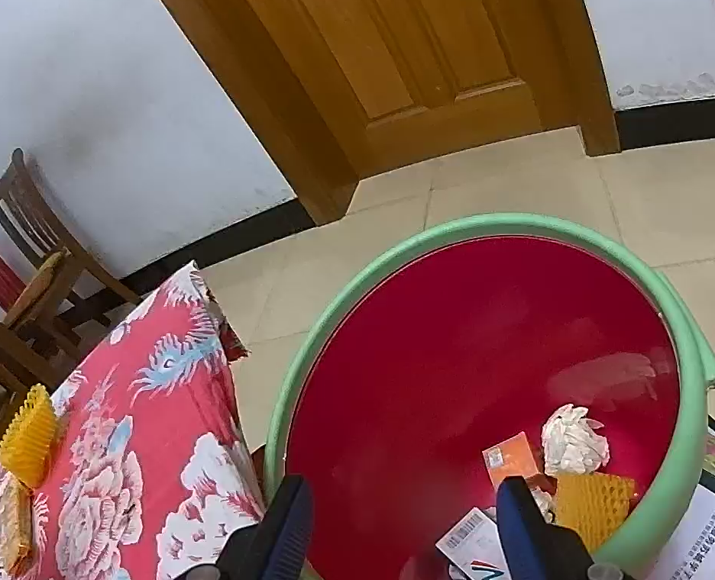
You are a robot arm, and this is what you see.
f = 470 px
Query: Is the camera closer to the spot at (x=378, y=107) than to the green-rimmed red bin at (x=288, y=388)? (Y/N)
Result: N
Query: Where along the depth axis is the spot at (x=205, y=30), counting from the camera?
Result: 1.14 m
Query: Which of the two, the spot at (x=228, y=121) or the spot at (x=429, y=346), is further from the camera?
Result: The spot at (x=228, y=121)
